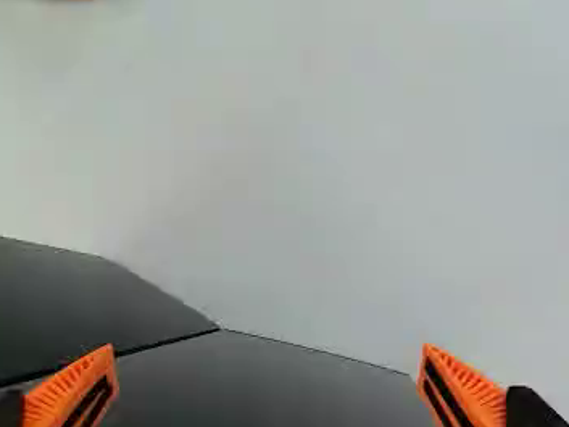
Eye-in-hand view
The 3D distance between the point at (112, 36) and the point at (452, 7) comes to 94.3 centimetres.
Of the point at (465, 142) and the point at (16, 76), the camera is closer to the point at (465, 142).
Of the two, the point at (112, 36) and the point at (357, 294), the farther is the point at (112, 36).
The point at (234, 342) has a depth from the camera of 75.3 centimetres.
The distance between the lens and the point at (452, 7) is 107.8 centimetres.
The camera sees the point at (437, 176) at a depth of 98.2 centimetres.
The distance of the point at (465, 142) from the point at (234, 342) is about 72.7 centimetres.
